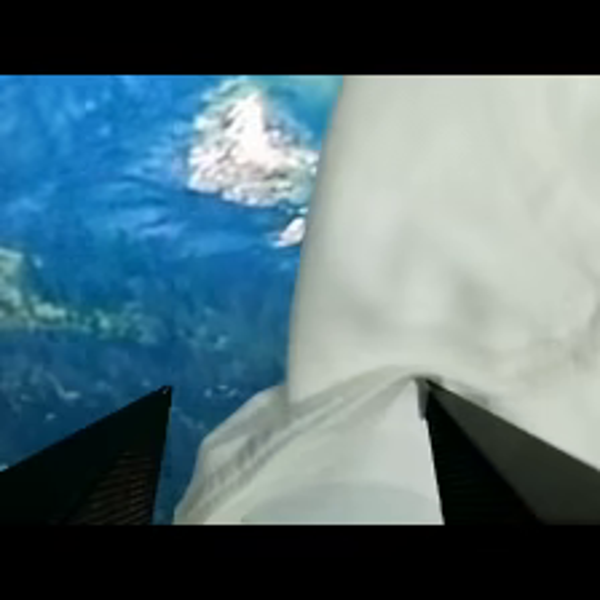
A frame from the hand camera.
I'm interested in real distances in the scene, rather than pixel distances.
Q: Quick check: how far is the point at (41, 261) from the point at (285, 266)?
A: 6.6 cm.
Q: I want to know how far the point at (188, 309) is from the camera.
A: 18.1 cm.
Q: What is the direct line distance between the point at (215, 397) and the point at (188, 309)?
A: 2.9 cm.
